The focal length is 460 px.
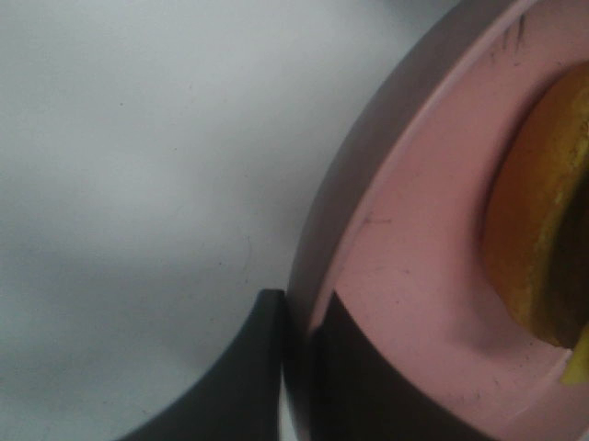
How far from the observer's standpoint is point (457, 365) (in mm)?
140

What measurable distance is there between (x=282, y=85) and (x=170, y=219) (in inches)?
3.35

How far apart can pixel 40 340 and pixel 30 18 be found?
13.8cm

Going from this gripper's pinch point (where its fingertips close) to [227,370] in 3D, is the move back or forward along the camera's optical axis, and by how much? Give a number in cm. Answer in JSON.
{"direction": "back", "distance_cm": 4.2}

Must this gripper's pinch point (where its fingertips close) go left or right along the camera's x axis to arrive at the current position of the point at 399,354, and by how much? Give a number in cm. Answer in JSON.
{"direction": "right", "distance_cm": 3.0}

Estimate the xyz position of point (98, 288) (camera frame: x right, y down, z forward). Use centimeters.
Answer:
(-9.1, 4.0, 21.5)

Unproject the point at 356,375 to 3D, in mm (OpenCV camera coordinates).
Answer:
(10, 29, 77)

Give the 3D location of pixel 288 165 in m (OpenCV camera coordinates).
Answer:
(-0.003, -0.019, 0.240)

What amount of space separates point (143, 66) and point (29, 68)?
0.140 ft

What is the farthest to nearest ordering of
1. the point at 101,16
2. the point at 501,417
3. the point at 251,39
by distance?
the point at 251,39 > the point at 101,16 > the point at 501,417

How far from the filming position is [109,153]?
20.1cm

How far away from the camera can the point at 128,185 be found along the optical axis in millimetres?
208

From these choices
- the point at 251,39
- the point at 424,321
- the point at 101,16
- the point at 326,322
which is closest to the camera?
the point at 326,322

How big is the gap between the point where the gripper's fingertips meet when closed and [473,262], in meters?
0.055

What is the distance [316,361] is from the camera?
0.092 m

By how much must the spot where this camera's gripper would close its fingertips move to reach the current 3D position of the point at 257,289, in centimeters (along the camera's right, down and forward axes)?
(-2.1, 1.7, 13.2)

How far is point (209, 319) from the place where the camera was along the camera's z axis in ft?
0.803

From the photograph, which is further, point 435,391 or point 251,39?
point 251,39

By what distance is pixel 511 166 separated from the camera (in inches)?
4.90

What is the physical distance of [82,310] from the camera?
0.705ft

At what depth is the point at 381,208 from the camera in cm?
11.1

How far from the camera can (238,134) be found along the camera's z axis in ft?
0.735

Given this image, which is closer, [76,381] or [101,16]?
[101,16]

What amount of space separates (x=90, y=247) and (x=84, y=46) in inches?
3.41

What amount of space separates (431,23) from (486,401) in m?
0.196

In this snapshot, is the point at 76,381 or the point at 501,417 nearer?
the point at 501,417

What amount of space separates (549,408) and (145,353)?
17.9 centimetres
